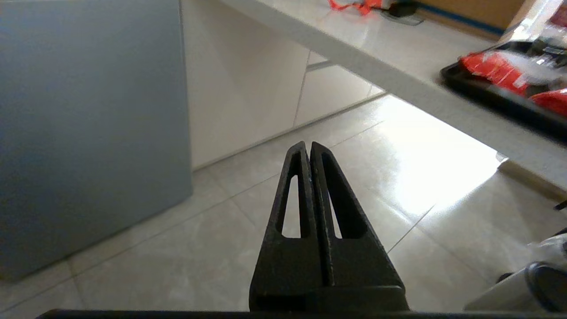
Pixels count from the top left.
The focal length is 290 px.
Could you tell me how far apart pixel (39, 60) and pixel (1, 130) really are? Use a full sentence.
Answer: Measured point to point, pixel (39, 60) and pixel (1, 130) are 188 mm apart.
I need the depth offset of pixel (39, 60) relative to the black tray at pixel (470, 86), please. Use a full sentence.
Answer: Along the optical axis, pixel (39, 60) is offset behind the black tray at pixel (470, 86) by 235 mm.
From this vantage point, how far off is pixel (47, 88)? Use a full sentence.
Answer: The camera is separated from pixel (47, 88) by 669 mm.
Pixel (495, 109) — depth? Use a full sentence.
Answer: The distance between the lens and pixel (495, 109) is 393 mm.
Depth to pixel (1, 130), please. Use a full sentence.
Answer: Seen from the camera, pixel (1, 130) lies at a depth of 655 mm.
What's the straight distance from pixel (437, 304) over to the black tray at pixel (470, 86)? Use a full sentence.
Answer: The estimated distance from the black tray at pixel (470, 86) to pixel (437, 304) is 1084 mm.
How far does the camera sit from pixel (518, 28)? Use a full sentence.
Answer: Pixel (518, 28) has a depth from the camera of 664 mm.
